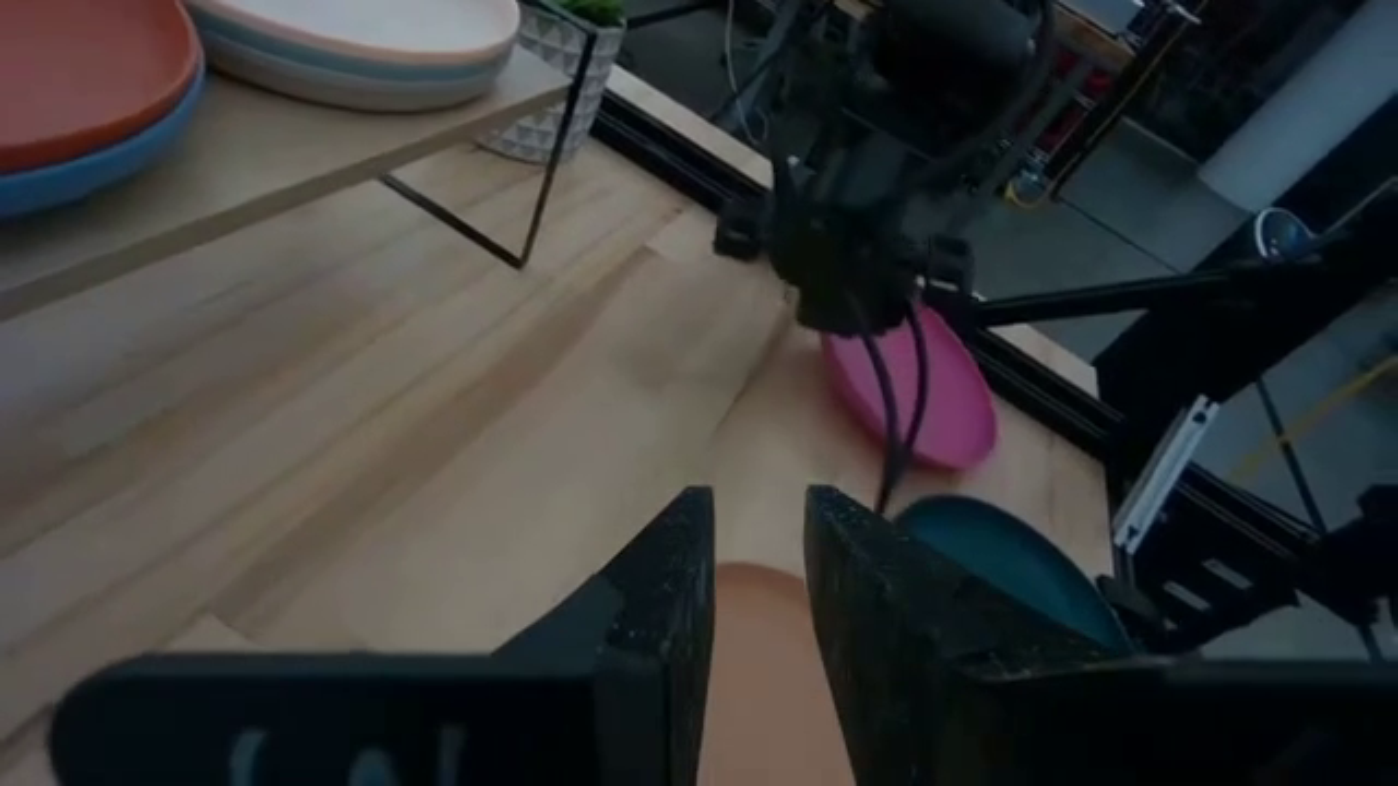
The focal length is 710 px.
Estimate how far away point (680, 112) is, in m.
0.825
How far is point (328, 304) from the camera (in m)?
0.433
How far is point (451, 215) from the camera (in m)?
0.533
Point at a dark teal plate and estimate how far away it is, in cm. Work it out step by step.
Pixel: (994, 560)
Opposite edges: (919, 501), (1120, 620)
Size in pixels = √((1120 − 919)² + (620 − 501)²) = 234 px
Physical size ≈ 16.2 cm
Distance = focal length × physical size / size in pixels = 710 × 16.2 / 234 = 49.2 cm
